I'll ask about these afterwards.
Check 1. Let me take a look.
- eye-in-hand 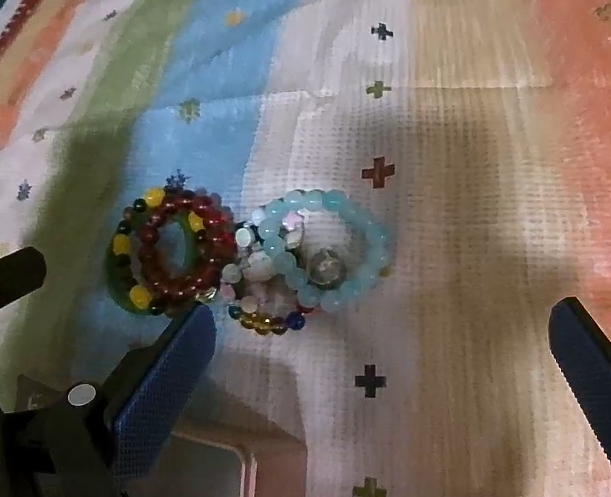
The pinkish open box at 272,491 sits 15.2 cm from the camera.
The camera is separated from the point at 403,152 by 23.4 cm.
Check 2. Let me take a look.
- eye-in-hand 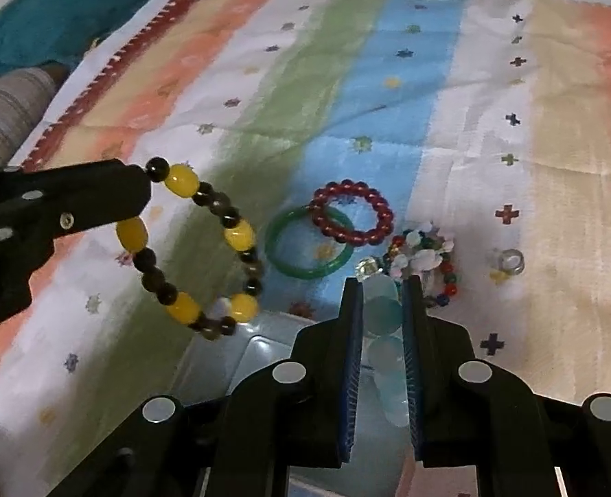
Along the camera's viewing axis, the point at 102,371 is 32.3 cm out.
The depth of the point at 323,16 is 56.8 cm.
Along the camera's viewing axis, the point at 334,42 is 52.0 cm out.
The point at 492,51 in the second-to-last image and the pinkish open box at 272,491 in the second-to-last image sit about 28.5 cm from each other.
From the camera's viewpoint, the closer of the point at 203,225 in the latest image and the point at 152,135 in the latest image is the point at 203,225 in the latest image.
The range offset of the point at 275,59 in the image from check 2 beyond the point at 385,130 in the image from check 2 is 12.6 cm.
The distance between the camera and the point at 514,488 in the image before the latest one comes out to 15.6 cm.
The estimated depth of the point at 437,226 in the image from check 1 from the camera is 21.5 cm.
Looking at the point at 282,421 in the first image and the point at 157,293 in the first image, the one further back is the point at 157,293 in the first image.
